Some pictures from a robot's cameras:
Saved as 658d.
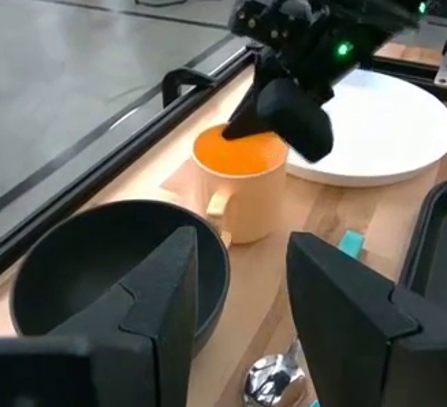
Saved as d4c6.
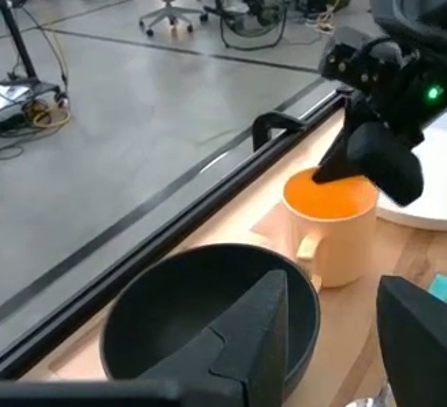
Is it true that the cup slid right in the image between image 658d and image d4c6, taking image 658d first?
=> yes
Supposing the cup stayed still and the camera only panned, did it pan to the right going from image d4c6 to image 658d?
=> yes
